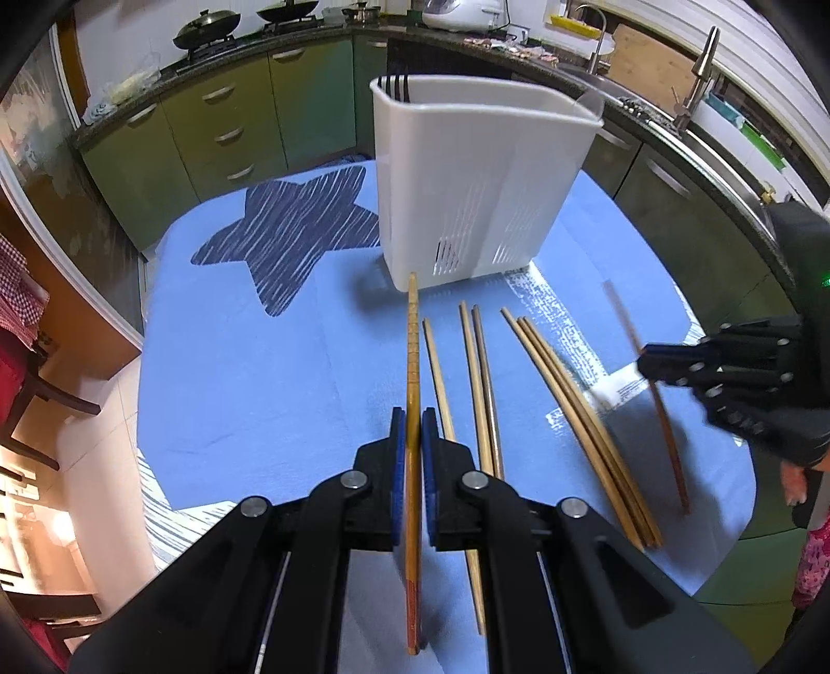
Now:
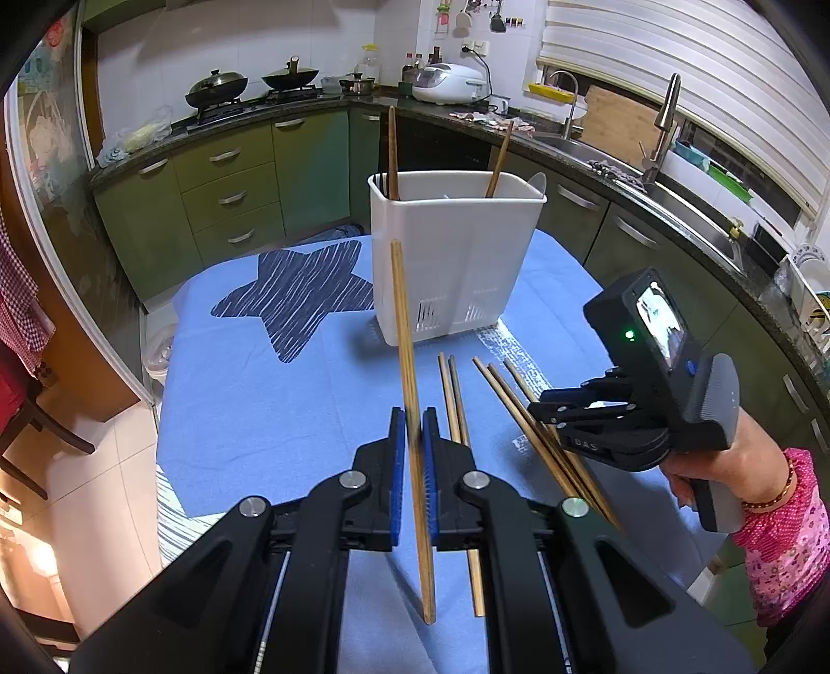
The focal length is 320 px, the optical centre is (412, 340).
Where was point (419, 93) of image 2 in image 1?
[430, 19]
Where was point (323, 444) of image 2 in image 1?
[318, 419]
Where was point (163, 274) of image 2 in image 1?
[160, 219]
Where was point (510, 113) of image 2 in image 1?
[530, 44]
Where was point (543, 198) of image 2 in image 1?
[599, 121]
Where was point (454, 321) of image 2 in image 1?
[478, 263]
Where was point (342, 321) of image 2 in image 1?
[341, 261]
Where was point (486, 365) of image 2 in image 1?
[516, 319]
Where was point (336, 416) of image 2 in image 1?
[334, 383]
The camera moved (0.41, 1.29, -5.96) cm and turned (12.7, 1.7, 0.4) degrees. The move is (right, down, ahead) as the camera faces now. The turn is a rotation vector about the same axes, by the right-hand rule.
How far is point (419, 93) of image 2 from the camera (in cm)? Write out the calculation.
Match in image 1: (430, 19)
Lens distortion: too large to triangulate
Depth ≈ 110.4 cm
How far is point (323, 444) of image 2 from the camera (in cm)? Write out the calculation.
Match in image 1: (318, 419)
Lens distortion: small
Without the rotation = (318, 419) rotated by (-12.7, -1.7, -0.4) degrees = (300, 502)
Disparity in y = 502 - 444 = 58 px
Pixels from centre = 502 - 340 = 162 px
Depth = (focal length * move down - pixels from centre * move ahead) / disparity = (320 * 1.29 - 162 * (-5.96)) / 58 = (412.8 - (-965.52)) / 58 = 1378.32 / 58 = 23.8 cm
